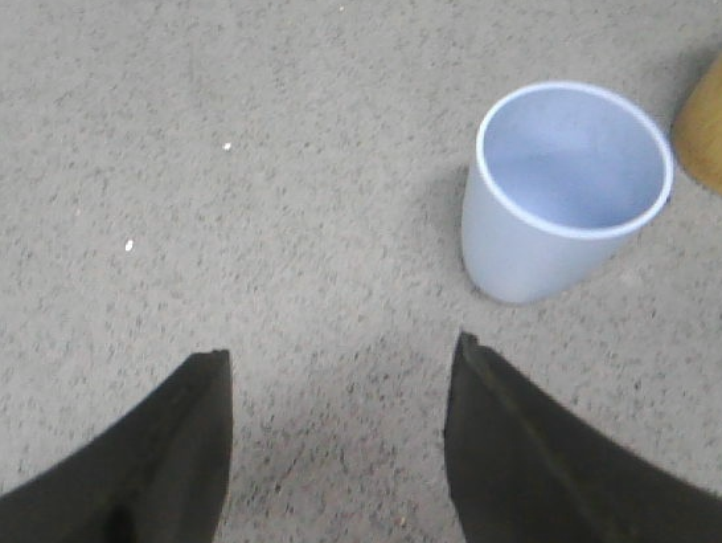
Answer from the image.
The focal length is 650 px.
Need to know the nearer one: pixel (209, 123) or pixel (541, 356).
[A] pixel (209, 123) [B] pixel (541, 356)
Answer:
B
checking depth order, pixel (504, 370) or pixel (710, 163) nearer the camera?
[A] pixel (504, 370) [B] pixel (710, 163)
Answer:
A
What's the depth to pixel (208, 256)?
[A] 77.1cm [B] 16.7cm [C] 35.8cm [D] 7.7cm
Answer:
C
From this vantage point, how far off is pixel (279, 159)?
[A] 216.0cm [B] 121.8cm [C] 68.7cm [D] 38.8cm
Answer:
D
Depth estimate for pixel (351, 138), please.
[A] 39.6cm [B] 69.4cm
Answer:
A
